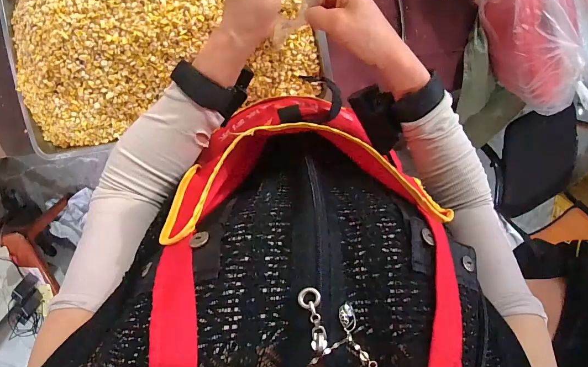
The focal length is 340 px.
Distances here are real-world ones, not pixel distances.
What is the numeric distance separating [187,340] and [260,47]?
0.466 meters

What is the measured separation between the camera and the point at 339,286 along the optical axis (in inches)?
6.68

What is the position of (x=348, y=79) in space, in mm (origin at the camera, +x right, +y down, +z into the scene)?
(104, -185, 595)

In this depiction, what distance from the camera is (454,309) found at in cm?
16.1

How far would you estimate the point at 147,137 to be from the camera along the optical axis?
0.278m

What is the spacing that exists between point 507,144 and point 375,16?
102.0 cm

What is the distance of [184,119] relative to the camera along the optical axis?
278mm

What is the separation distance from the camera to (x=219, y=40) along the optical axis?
25.0cm

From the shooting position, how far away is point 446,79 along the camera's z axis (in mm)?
620

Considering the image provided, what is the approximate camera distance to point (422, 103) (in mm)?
297

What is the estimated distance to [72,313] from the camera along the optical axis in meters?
0.178

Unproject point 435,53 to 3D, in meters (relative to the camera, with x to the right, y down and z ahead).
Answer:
(0.291, -0.235, 0.591)

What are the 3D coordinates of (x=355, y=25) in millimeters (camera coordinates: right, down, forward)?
(61, -136, 277)

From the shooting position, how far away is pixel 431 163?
12.67 inches
